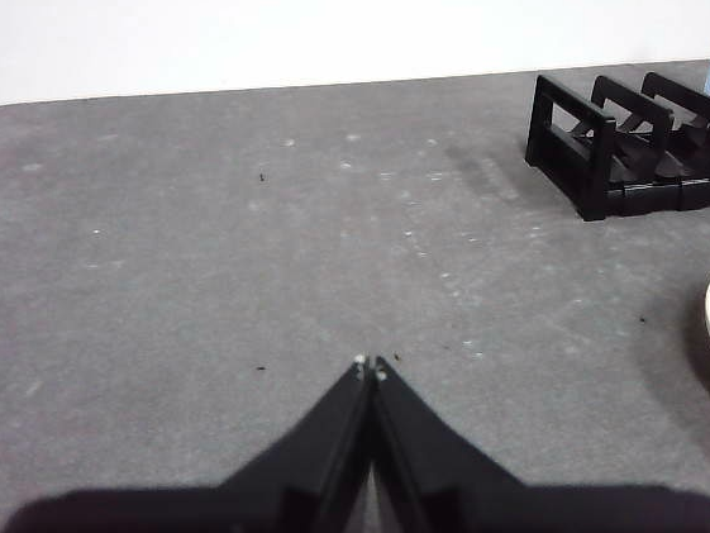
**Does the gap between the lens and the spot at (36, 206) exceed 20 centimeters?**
Yes.

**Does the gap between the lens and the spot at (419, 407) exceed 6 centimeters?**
Yes.

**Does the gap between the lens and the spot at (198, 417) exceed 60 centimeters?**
No.

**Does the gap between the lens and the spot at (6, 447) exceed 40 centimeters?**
No.

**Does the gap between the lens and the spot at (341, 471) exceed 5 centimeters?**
Yes.

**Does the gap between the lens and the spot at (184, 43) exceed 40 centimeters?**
Yes.

